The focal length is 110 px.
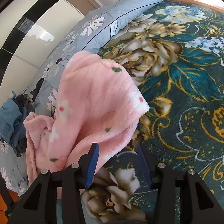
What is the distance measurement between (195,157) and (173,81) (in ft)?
0.418

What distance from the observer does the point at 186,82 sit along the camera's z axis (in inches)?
5.58

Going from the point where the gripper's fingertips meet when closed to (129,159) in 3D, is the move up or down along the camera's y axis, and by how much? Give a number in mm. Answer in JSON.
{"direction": "down", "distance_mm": 34}

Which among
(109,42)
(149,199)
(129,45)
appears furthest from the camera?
(109,42)

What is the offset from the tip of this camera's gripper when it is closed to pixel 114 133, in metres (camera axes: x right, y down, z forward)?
(-0.004, -0.013, 0.030)

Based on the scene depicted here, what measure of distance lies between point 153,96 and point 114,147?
4.18 inches

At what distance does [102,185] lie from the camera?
0.564ft

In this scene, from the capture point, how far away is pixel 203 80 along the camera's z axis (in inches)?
4.88

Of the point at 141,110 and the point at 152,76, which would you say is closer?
the point at 141,110

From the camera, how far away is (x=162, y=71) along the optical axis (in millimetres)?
172

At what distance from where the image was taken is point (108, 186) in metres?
0.165

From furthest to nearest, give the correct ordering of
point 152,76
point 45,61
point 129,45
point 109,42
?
point 45,61
point 109,42
point 129,45
point 152,76

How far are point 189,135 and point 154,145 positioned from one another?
0.181ft

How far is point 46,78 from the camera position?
1.380ft

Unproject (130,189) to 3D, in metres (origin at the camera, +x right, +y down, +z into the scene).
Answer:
(0.029, 0.129, 0.141)

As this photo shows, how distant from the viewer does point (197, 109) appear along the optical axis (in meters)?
0.120

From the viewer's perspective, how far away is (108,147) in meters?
0.161

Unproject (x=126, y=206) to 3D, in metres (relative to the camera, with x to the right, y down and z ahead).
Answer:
(0.024, 0.167, 0.130)

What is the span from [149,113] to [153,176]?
114 mm

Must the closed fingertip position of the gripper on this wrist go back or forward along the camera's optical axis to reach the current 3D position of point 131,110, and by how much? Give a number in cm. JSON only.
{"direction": "forward", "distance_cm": 2.2}

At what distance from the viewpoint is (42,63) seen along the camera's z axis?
123.4cm

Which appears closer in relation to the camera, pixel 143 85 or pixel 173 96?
pixel 173 96

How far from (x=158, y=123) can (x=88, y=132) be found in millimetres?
117

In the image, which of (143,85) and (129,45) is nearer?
(143,85)

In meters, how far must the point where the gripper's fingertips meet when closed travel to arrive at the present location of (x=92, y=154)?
0.044

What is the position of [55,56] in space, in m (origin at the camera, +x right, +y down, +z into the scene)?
(-0.426, -0.423, 0.637)

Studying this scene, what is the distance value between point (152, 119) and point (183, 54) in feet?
0.507
